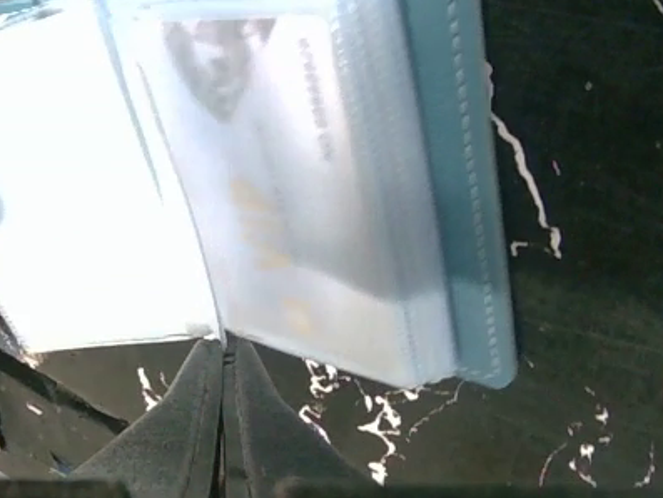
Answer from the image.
the surface at (592, 309) depth - 6 inches
the surface at (381, 67) camera depth - 5 inches
the surface at (214, 431) vs the surface at (383, 47) farther - the surface at (383, 47)
